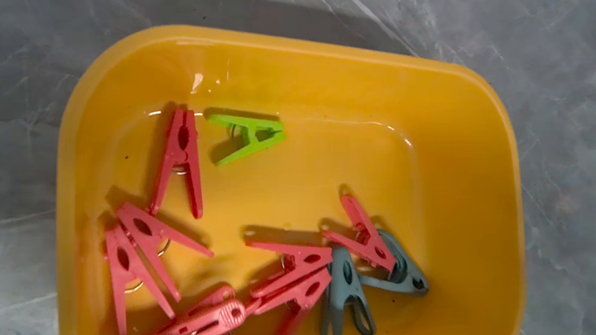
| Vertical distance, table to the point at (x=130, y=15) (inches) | 0.0 |
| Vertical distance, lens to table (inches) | 8.1 |
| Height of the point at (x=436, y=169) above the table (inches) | 0.8 |
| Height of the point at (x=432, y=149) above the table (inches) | 0.8 |
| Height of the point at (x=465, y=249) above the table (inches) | 1.4 |
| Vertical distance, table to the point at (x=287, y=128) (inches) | 0.0 |
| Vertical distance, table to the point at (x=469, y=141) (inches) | 1.8 |
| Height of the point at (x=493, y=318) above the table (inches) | 2.3 |
